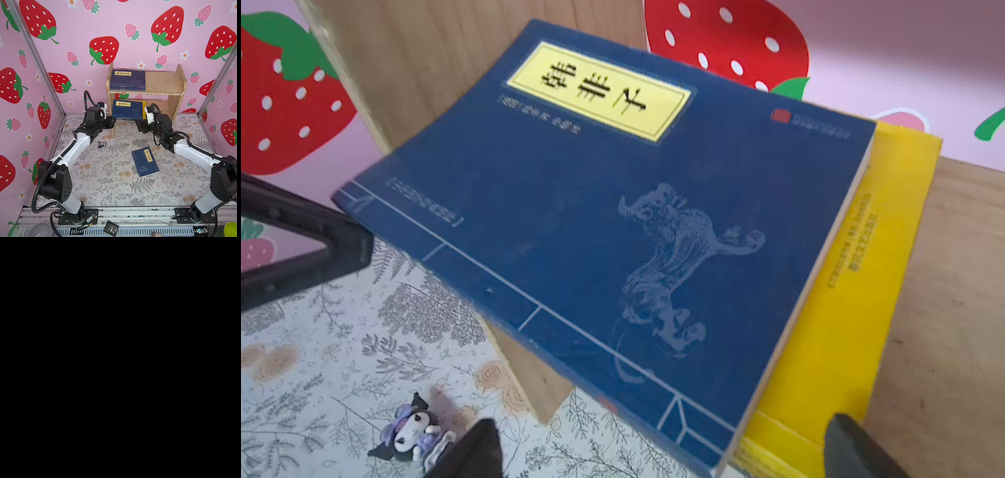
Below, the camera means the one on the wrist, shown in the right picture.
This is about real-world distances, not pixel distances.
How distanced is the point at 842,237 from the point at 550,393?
0.303m

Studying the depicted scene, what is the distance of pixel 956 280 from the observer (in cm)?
17.1

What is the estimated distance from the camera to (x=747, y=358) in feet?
0.355

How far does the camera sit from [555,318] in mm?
123

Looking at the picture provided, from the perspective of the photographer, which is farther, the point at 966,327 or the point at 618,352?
the point at 966,327

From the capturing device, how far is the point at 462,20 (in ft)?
0.666

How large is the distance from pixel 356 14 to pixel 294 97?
0.514 m

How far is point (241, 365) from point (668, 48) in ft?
1.799

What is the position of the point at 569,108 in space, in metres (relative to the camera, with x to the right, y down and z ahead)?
(-0.021, -0.051, 0.172)

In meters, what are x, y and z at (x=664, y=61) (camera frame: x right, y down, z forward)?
(0.019, -0.073, 0.177)

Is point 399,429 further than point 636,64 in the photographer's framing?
Yes

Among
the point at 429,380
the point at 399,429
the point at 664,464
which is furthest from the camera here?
the point at 429,380

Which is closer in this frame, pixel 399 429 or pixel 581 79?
pixel 581 79

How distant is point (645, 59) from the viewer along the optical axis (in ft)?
0.587

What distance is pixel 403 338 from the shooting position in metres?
0.480

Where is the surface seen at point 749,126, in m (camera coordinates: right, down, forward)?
(0.049, -0.040, 0.151)

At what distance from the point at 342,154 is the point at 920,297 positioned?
71.9 centimetres

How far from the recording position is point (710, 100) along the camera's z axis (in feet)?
0.528

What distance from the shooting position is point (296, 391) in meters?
0.456

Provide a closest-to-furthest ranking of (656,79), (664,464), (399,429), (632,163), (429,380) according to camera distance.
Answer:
(632,163), (656,79), (664,464), (399,429), (429,380)

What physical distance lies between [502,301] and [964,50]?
35.6cm

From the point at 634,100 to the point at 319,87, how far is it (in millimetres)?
600

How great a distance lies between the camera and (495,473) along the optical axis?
0.101m
